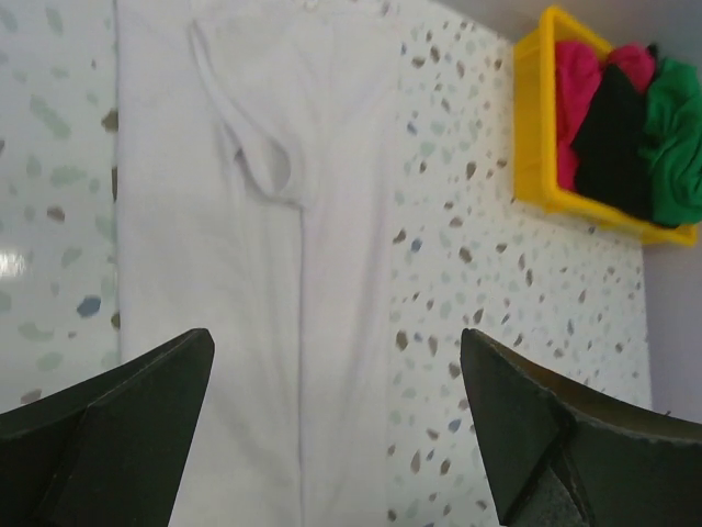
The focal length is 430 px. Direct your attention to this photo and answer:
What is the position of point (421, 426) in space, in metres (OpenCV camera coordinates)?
(0.064, 0.159, 0.426)

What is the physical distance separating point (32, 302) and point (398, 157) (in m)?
0.335

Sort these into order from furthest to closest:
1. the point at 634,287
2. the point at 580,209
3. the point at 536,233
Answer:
the point at 634,287 → the point at 536,233 → the point at 580,209

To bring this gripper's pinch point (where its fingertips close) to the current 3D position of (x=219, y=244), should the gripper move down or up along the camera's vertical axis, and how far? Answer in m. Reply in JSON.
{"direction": "up", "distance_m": 0.042}

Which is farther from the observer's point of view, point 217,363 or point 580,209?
point 580,209

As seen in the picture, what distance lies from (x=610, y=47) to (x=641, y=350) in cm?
45.0

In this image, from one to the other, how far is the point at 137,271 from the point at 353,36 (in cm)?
30.8

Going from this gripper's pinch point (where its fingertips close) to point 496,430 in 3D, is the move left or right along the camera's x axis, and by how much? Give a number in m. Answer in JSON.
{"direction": "right", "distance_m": 0.045}

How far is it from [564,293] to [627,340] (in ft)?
0.557

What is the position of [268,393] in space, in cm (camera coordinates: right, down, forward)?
(-7.3, 10.3, 34.7)

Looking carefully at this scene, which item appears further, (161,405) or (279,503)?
(279,503)

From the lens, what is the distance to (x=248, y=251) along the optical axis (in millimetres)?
351

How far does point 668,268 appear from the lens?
683mm

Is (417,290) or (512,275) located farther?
(512,275)

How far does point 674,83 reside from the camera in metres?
0.549

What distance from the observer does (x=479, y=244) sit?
0.496 metres

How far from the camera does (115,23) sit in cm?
31.5

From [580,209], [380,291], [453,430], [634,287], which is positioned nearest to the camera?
[380,291]

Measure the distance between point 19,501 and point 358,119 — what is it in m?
0.406

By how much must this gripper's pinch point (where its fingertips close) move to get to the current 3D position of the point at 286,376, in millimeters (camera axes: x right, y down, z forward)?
(-51, 66, 209)

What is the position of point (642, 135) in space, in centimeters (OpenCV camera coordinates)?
(35.3, -16.3, 52.5)

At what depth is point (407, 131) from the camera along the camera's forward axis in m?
0.455

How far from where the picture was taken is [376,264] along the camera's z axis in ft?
1.367

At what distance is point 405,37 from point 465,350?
1.409 ft

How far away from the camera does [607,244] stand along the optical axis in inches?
25.29

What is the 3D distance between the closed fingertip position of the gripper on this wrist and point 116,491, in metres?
0.077

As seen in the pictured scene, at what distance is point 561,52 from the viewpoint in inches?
20.44
